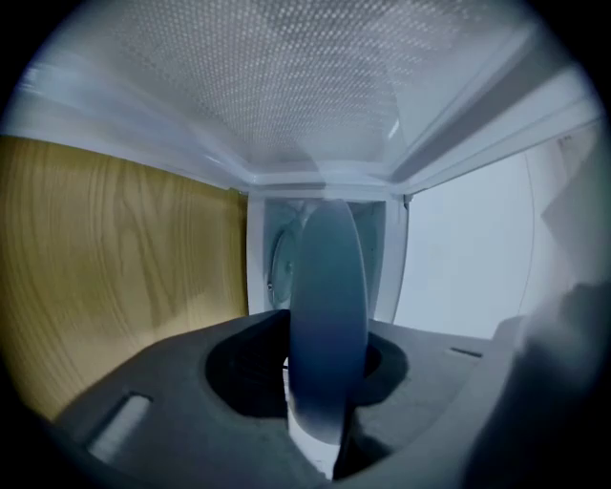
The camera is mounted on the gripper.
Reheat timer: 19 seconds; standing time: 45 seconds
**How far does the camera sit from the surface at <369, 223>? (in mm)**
The camera is 209 millimetres from the surface at <369, 223>.

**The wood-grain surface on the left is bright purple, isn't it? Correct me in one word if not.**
Tan

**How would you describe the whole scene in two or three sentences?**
This is a wide, round-edged view from just behind a dark gripper. The gripper has a plate between its jaws and faces a white appliance whose door stands open, with a perforated mesh pattern on the door. A wood-grain surface lies on one side and a plain white area on the other.

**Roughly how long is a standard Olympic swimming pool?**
50 metres

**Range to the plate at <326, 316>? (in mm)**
Looks like 79 millimetres.

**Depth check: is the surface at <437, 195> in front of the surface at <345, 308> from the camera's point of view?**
no

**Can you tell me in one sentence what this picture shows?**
A gripper is holding a plate up on its edge in front of an open microwave.

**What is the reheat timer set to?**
19 seconds

